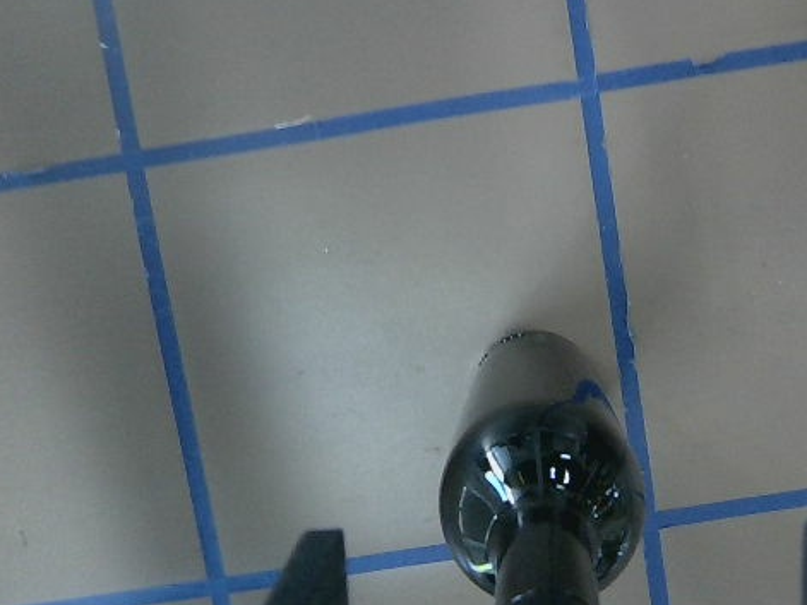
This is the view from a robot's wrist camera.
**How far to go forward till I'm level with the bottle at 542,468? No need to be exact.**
9 centimeters

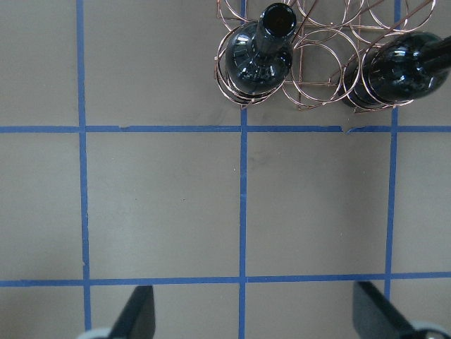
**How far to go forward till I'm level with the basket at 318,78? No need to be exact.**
36 centimeters

